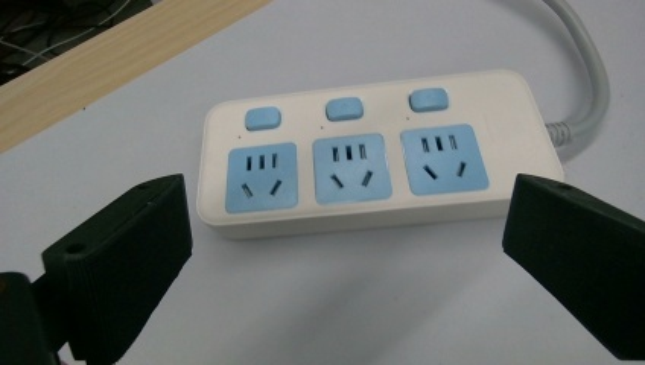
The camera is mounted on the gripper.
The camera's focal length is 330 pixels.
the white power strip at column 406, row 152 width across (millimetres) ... 73
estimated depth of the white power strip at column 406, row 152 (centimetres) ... 15.4
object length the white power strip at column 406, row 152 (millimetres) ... 164
